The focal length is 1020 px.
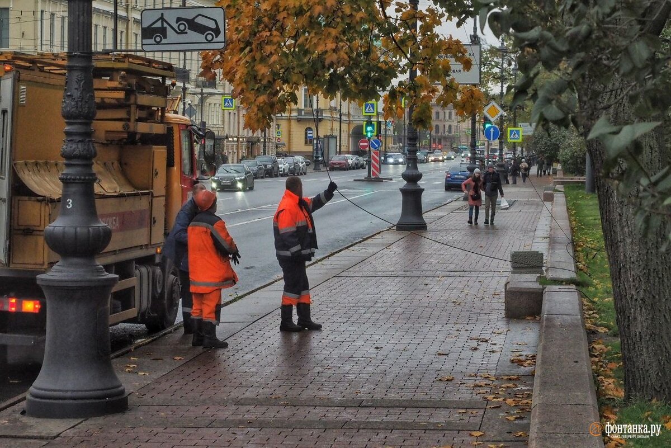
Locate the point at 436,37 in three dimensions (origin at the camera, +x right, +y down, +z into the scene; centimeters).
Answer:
(118, -216, 1183)

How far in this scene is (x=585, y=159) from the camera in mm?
50219

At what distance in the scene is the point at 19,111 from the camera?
9.06m

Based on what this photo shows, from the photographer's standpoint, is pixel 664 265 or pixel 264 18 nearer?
pixel 664 265

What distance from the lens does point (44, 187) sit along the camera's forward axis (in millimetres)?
9203

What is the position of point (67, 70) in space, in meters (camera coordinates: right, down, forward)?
(-1.91, -1.10, 7.25)

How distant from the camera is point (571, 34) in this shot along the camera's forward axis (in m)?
3.56

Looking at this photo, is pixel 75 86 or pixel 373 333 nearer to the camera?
pixel 75 86

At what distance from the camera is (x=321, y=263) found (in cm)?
1852

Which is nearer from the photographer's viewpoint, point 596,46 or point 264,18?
point 596,46

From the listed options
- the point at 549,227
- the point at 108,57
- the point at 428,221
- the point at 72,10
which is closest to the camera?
the point at 72,10

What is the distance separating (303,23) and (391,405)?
4.10 m

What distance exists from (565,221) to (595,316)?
1508cm

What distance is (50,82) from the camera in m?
9.58

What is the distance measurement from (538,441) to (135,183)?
6592 millimetres

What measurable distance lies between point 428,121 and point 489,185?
16.2 metres

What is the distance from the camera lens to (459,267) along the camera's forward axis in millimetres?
17531

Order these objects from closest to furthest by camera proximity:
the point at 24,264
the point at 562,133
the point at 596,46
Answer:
the point at 596,46, the point at 24,264, the point at 562,133

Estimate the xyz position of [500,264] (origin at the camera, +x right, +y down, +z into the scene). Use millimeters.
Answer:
(2925, 715, 18078)

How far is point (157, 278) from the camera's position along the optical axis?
11289mm

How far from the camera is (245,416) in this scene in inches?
289

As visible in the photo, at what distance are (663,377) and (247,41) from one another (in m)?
5.42

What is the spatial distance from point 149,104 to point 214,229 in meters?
1.75
